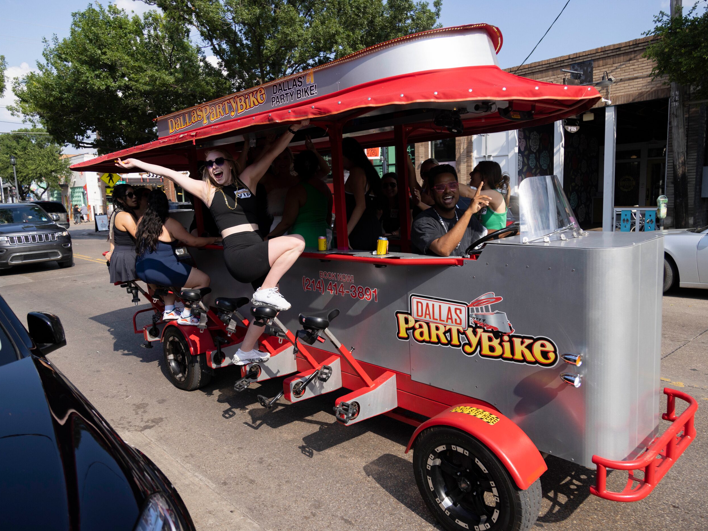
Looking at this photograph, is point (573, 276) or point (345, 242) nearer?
point (573, 276)

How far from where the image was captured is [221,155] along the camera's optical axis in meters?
3.85

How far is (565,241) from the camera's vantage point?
109 inches

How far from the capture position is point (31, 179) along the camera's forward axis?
158ft

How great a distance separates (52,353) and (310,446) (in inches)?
173

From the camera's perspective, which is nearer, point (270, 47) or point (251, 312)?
point (251, 312)

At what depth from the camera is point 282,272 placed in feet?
12.5

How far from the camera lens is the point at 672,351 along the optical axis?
5434mm

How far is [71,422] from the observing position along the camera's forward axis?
191 cm

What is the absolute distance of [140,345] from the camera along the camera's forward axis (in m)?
6.62

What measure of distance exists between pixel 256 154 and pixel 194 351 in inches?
81.9

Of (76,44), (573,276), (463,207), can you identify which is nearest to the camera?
(573,276)

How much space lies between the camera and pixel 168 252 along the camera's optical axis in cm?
494

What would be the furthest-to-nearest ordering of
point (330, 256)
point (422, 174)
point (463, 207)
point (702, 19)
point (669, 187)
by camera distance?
point (669, 187)
point (702, 19)
point (422, 174)
point (463, 207)
point (330, 256)

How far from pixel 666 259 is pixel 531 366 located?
6582 mm

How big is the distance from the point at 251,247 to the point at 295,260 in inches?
13.5

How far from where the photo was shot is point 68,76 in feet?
54.8

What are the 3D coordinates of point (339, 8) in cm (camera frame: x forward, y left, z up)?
(1465, 43, 753)

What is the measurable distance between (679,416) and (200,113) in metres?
4.63

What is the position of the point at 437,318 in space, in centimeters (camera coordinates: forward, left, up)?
(312, -52, -33)

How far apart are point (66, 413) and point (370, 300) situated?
207 cm

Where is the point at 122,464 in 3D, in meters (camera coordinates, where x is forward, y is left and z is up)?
(1.81, 0.84, -0.73)

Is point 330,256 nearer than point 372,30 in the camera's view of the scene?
Yes
